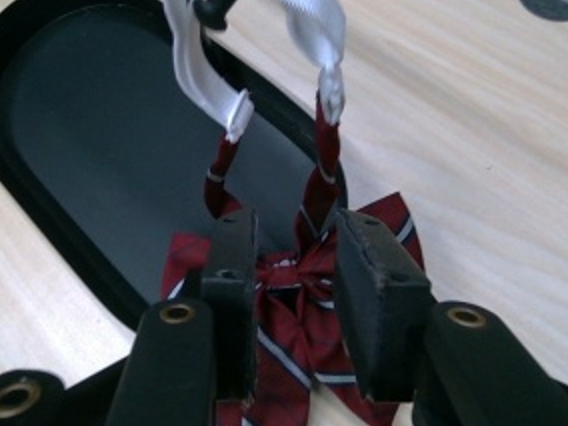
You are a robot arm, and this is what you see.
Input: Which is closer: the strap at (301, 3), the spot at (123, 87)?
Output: The strap at (301, 3)
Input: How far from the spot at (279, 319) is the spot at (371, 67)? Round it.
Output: 18cm
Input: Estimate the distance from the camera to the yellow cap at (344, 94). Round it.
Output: No yellow cap in view
